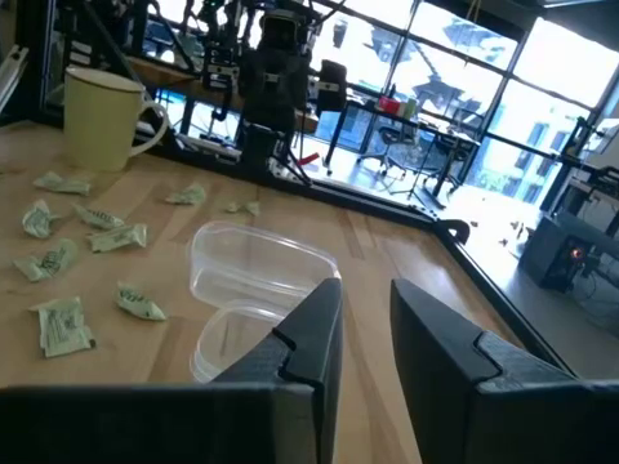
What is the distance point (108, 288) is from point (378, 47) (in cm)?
424.5

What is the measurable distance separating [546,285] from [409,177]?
174.2cm

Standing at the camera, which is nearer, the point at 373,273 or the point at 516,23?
the point at 373,273

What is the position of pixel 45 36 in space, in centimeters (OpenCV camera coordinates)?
(-38.6, -28.7, 63.8)

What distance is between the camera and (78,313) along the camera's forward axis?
1.067 feet

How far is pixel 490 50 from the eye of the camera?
13.306ft

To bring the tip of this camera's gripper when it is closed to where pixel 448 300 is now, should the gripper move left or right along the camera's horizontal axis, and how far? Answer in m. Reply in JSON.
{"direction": "right", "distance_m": 0.167}

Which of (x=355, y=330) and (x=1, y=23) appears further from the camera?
(x=1, y=23)

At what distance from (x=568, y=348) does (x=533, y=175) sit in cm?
246.3

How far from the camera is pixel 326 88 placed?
0.551 metres

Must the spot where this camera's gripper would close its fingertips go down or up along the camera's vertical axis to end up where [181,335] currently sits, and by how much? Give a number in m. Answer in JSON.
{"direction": "down", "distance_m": 0.065}

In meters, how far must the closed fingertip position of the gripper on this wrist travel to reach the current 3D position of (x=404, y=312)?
0.015

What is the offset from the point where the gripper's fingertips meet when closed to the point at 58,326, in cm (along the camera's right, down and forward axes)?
(-19.4, 4.9, 19.9)

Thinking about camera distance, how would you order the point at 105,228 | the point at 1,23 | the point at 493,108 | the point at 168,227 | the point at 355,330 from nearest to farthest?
the point at 355,330 → the point at 105,228 → the point at 168,227 → the point at 1,23 → the point at 493,108

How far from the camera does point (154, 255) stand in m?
0.436

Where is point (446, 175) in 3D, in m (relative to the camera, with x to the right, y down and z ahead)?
(1.484, -0.605, 4.452)

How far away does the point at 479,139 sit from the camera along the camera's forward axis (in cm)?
431.6

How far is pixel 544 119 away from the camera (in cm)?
417.7

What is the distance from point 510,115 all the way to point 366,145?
152.0cm

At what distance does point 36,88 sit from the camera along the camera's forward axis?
26.07 inches

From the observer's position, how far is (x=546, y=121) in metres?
4.183

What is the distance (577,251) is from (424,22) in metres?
2.560

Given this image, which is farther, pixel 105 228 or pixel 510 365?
pixel 105 228

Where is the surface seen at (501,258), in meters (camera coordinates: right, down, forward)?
(1.722, 0.237, 3.673)

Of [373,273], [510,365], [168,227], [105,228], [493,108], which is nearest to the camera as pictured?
[510,365]

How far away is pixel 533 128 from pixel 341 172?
2.097 meters

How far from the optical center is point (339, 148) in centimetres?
433.9
